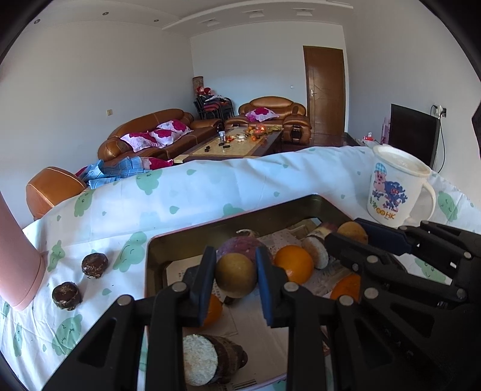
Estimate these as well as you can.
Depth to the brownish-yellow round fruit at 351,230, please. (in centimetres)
11.5cm
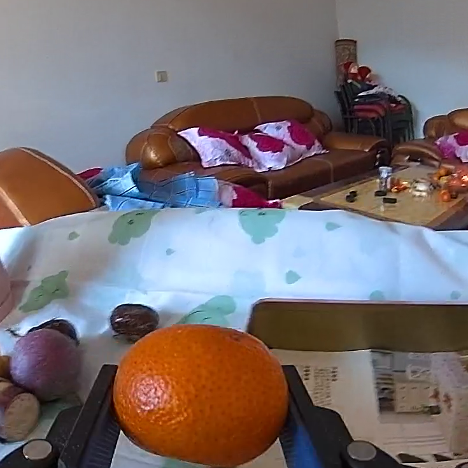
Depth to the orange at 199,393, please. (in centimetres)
8.8cm
